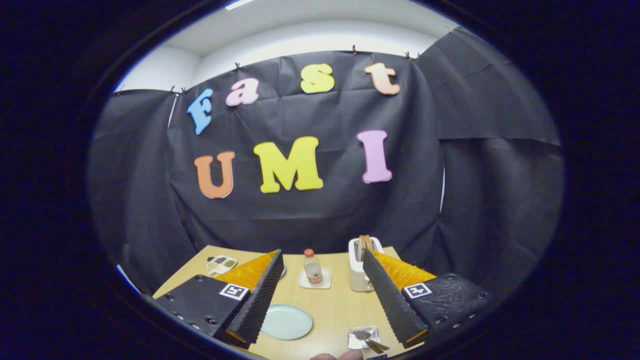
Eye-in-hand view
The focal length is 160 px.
The estimated distance from the white square coaster seen at (325, 281) to the surface at (363, 117) is 35.3 in.
In camera coordinates, the white square coaster seen at (325, 281) has a depth of 21.2 in.
The distance between the lens and the small divided dish seen at (221, 264) is 23.2 in.
The z-distance from the camera to the surface at (341, 297) is 17.3 in.
In camera coordinates, the surface at (217, 196) has a depth of 32.0 in.
The distance of the surface at (399, 179) from the small divided dish seen at (221, 264) is about 41.9 in.
